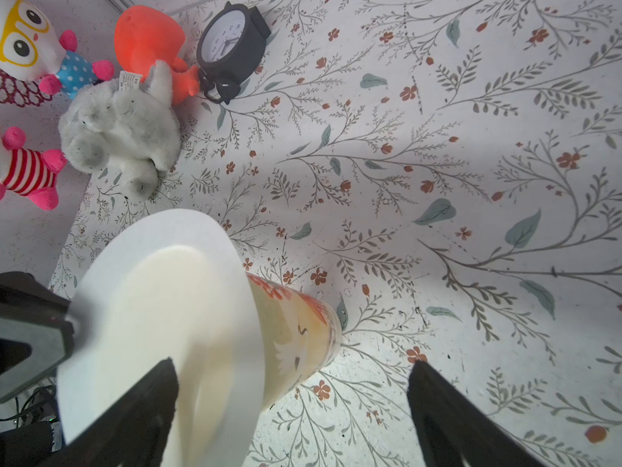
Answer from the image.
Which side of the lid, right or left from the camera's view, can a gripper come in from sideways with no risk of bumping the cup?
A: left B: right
A

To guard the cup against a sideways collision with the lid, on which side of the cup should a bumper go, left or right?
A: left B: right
A

